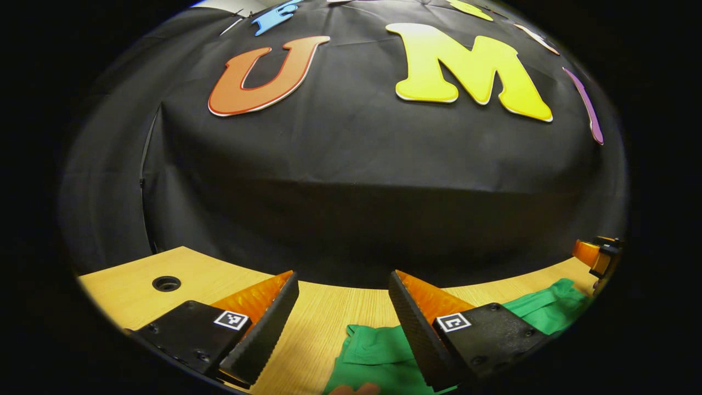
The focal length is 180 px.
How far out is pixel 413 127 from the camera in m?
0.213

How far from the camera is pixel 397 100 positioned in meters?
0.214

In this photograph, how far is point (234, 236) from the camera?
10.89 inches

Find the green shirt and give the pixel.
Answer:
(379, 357)

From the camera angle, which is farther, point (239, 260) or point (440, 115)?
point (239, 260)

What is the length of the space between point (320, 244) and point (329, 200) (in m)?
0.083

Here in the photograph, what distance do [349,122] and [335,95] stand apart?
0.201 ft

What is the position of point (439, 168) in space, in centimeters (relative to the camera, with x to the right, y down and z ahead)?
(11.9, -4.8, 21.1)

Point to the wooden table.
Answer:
[328, 312]

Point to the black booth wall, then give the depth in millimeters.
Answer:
(351, 208), 243 millimeters

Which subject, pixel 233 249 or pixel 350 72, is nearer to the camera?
pixel 350 72

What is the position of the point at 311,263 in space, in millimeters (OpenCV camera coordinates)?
(-63, 118, 266)

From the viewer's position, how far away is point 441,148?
210mm

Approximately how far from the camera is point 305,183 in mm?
240

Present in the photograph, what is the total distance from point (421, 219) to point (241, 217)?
0.974ft

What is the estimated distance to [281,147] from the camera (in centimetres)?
23.5

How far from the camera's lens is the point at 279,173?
0.242m

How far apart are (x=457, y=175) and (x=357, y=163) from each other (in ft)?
0.461

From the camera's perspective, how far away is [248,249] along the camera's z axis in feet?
0.908
